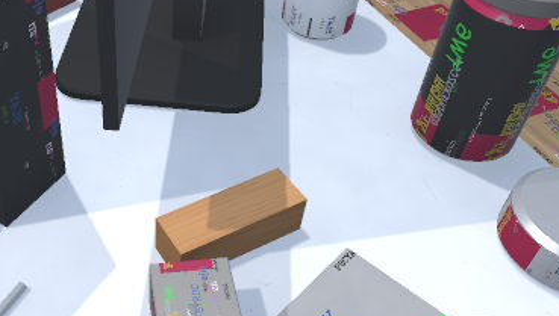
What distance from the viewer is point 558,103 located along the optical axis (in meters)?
1.71

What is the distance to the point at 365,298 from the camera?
0.39 m

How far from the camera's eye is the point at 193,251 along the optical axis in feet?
1.31

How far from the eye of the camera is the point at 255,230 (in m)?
0.43

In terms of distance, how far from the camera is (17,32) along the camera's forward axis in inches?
13.86

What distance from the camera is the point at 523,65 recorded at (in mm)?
462
